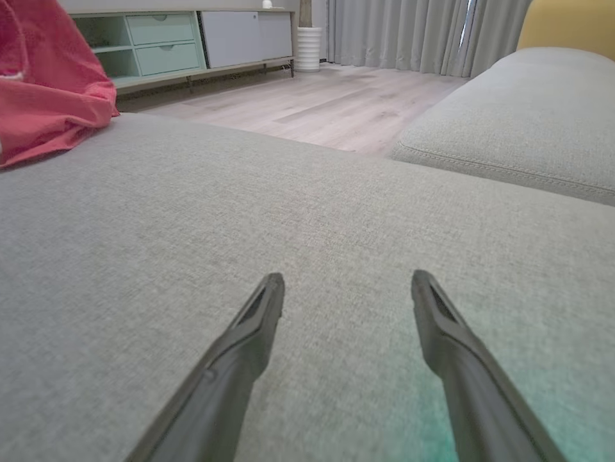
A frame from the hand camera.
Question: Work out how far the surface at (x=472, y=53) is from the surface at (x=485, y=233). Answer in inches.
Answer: Around 141.0 inches, point to point.

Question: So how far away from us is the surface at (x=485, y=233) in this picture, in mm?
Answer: That's 164 millimetres.

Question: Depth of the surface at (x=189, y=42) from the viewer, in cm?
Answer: It's 208.3 centimetres away.

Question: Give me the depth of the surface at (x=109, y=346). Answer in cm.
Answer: Roughly 11.8 centimetres from the viewpoint.

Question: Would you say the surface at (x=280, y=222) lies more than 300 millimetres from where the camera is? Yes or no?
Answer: no

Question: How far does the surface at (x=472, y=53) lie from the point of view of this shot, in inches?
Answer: Depth: 116.2 inches.

